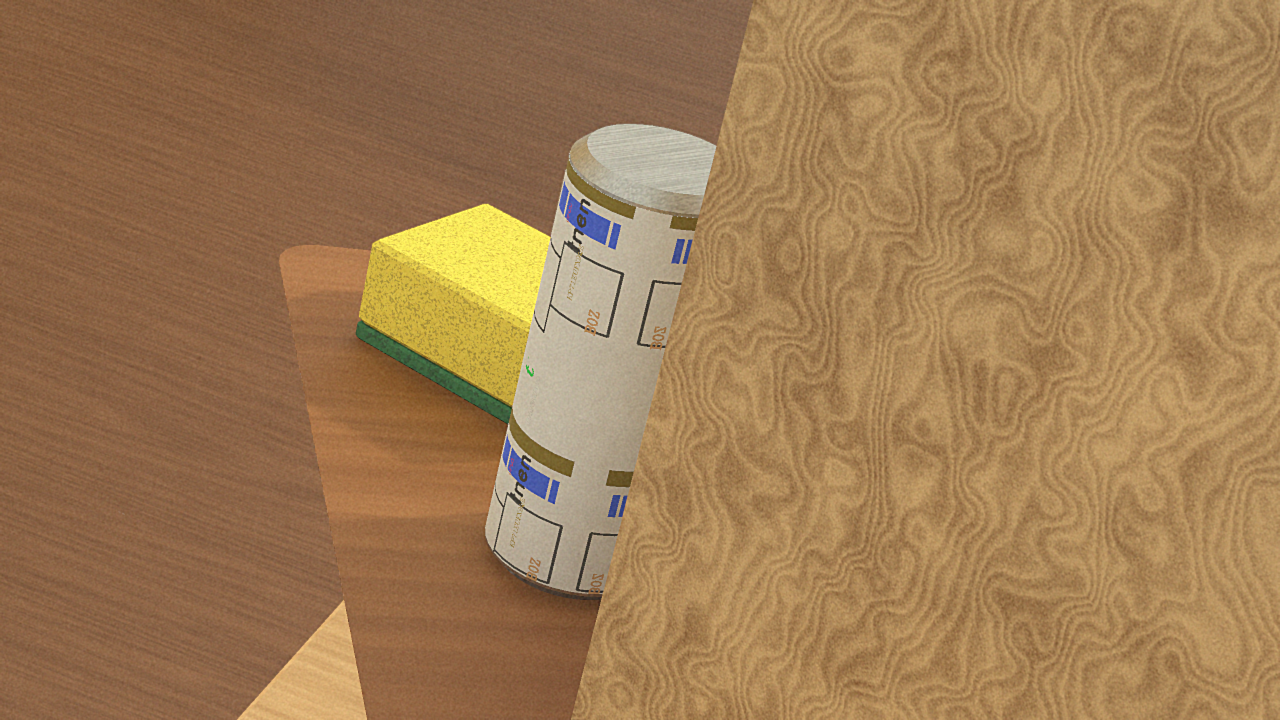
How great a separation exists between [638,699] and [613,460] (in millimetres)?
123

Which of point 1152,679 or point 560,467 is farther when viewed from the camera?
point 560,467

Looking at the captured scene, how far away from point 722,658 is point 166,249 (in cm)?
198.9

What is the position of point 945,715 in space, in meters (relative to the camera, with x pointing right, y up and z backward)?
(0.065, -0.076, -0.543)

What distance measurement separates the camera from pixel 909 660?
548mm

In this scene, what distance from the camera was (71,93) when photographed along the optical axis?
9.147ft

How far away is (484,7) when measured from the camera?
3305 millimetres

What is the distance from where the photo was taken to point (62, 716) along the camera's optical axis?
6.027 ft

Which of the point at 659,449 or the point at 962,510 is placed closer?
the point at 962,510

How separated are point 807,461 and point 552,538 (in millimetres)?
192

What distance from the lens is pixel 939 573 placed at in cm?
53.8

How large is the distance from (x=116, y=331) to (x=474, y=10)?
1.07 meters

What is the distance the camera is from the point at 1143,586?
49.9 centimetres

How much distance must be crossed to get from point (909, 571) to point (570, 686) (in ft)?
0.63

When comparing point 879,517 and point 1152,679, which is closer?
point 1152,679

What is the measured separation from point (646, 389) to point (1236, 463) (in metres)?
0.26

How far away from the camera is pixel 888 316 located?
1.760 feet

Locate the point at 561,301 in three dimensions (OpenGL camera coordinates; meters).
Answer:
(-0.022, 0.016, -0.715)

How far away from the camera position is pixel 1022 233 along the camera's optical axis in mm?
506

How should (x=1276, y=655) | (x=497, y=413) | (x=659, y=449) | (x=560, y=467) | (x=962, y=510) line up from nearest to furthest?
(x=1276, y=655) < (x=962, y=510) < (x=659, y=449) < (x=560, y=467) < (x=497, y=413)

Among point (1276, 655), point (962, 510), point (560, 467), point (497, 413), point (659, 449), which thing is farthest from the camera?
point (497, 413)

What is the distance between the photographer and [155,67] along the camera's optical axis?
2.90 meters

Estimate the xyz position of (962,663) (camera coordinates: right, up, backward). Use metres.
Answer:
(0.068, -0.064, -0.537)
